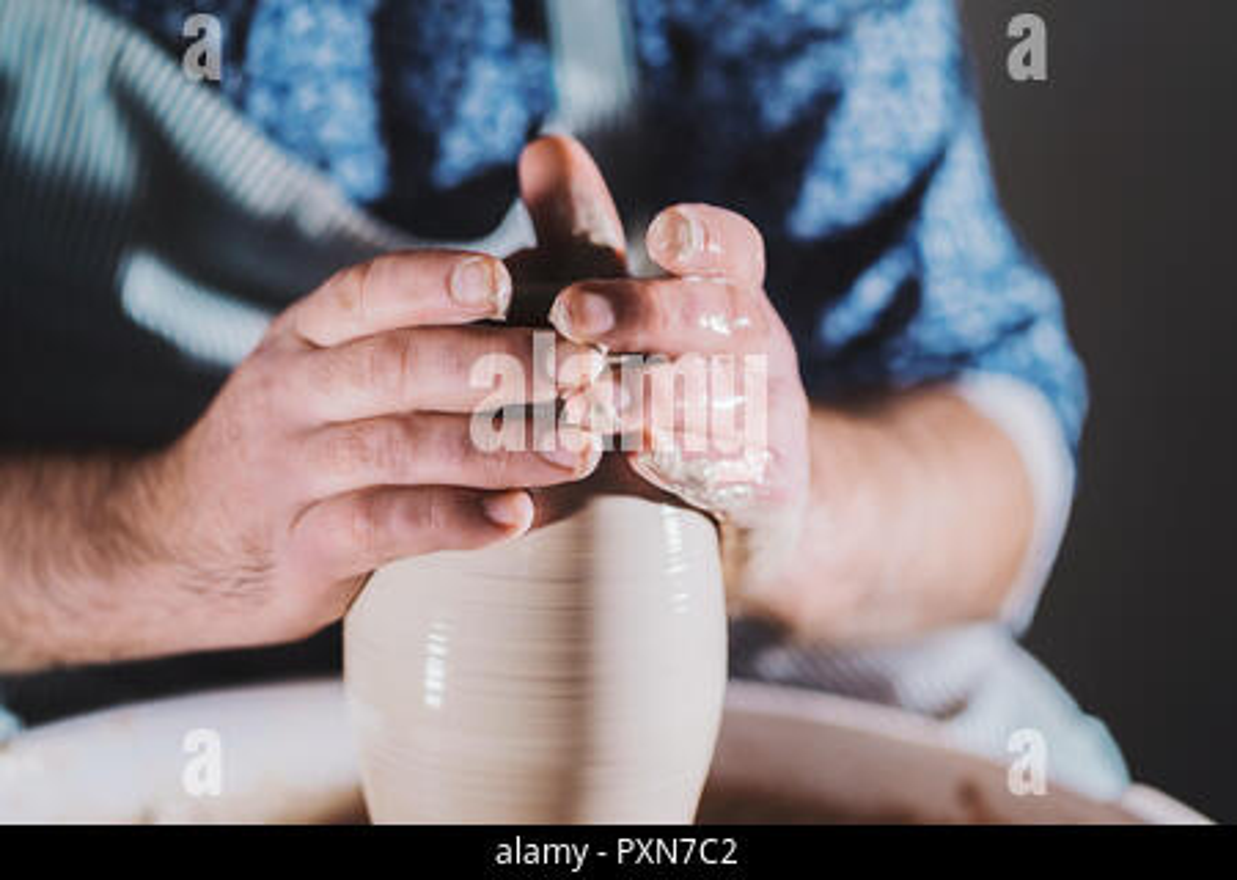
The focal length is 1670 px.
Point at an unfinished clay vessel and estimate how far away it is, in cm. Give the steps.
Location: (545, 672)
Endpoints: (358, 735), (724, 611)
Size in the image = sqrt((724 - 358)^2 + (735 - 611)^2) = 386 px
Physical size ≈ 10.8 cm
Depth = focal length * physical size / size in the image = 1670 * 10.8 / 386 = 46.7 cm
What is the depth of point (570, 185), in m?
0.473
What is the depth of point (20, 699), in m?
0.681
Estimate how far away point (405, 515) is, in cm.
45.7
